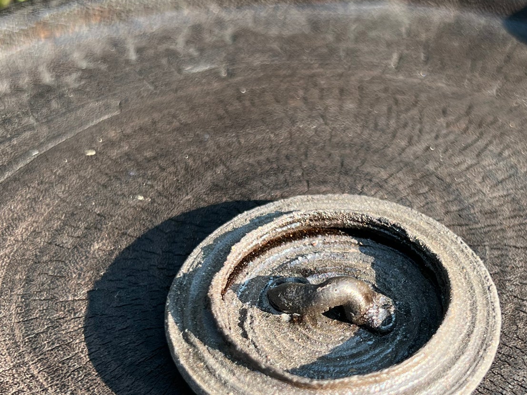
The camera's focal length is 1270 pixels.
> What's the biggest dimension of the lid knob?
Around 2.7 cm.
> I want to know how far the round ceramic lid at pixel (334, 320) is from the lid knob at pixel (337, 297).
Around 1.2 cm.
